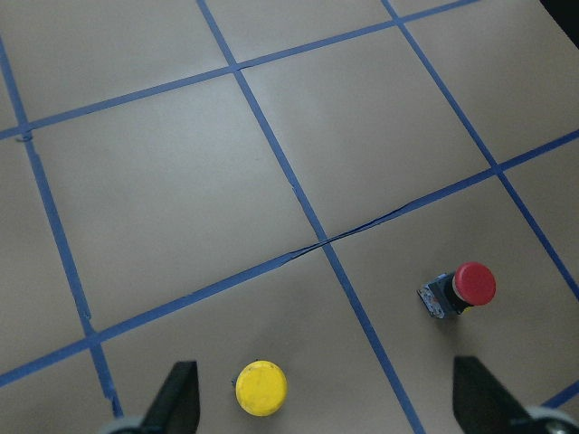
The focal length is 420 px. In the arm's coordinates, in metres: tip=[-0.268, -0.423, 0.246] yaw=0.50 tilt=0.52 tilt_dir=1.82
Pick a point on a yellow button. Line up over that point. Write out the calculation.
Yellow button: at (262, 383)
Going straight down, the gripper lands at: (278, 380)
Offset right in the picture ≈ -0.012 m
Offset up in the picture ≈ -0.003 m
Picture right, in the arm's axes = (cos(yaw), sin(yaw)) = (cos(0.50), sin(0.50)) = (0.878, 0.479)
Picture up, in the arm's axes = (-sin(yaw), cos(yaw)) = (-0.479, 0.878)
Move = offset right * picture right + offset up * picture up = -0.012 * (0.878, 0.479) + (-0.003) * (-0.479, 0.878) = (-0.009, -0.008) m
New position = tip + move = (-0.268, -0.423) + (-0.009, -0.008) = (-0.277, -0.431) m
Distance to move = sqrt((-0.009)^2 + (-0.008)^2) = 0.012 m
Lined up before moving (within 0.02 m)? 0.012 < 0.02, so yes
